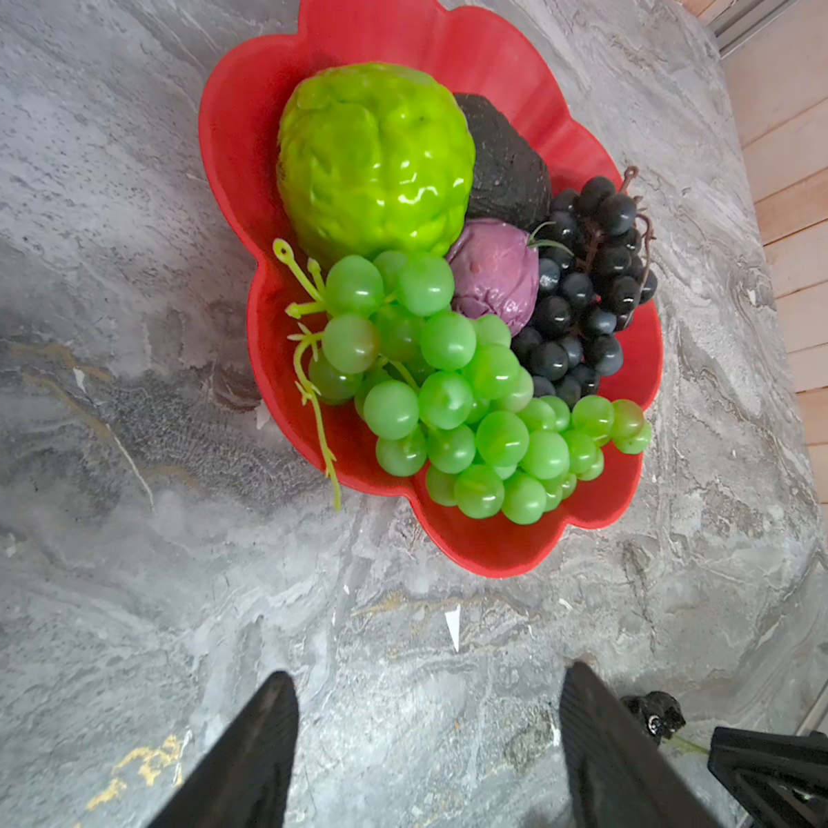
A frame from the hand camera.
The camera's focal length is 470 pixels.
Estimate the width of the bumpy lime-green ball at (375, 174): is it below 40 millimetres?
no
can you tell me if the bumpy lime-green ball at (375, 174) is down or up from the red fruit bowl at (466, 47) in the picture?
down
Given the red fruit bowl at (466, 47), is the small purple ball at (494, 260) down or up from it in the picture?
down
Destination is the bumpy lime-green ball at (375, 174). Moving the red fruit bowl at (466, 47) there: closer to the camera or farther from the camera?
closer
